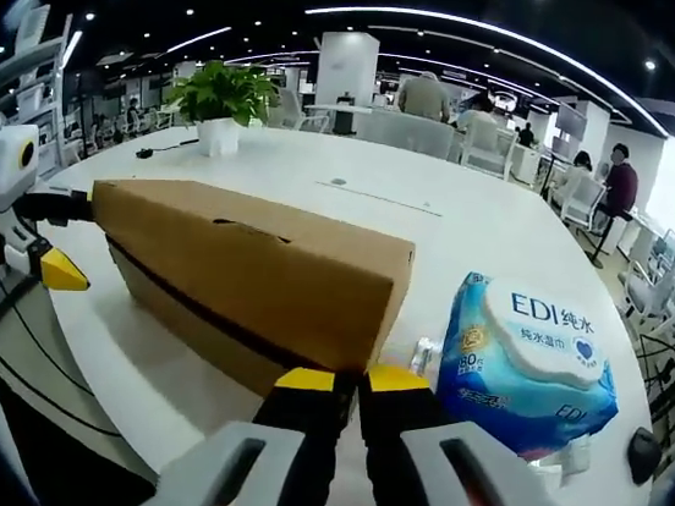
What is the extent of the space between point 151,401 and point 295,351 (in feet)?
0.591

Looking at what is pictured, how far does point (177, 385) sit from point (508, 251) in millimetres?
541

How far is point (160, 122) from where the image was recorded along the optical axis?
4.036 m

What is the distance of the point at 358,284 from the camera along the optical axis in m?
0.084

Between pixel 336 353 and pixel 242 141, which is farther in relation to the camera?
pixel 242 141

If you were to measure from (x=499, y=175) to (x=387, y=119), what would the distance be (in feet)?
4.989

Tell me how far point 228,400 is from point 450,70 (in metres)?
7.105

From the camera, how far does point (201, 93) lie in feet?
1.782

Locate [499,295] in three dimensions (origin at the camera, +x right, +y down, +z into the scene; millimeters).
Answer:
(98, 26, 134)

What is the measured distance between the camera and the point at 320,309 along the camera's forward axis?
91mm

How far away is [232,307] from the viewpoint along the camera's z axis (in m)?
0.114

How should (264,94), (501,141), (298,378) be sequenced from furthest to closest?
(501,141), (264,94), (298,378)

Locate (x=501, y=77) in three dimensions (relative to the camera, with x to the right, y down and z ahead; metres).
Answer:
(4.077, -4.353, 4.308)

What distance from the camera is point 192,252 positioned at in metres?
0.115

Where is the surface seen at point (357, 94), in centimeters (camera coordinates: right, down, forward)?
(41.2, -332.5, 467.9)

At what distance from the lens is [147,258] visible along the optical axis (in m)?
0.141

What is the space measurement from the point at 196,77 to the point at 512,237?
3.149ft

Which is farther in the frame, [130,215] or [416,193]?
[416,193]

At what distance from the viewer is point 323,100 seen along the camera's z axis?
4.905 m

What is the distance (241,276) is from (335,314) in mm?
44

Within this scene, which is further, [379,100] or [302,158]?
[379,100]

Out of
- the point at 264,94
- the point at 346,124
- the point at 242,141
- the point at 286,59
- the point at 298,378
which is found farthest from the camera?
the point at 286,59

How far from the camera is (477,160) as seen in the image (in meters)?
2.052
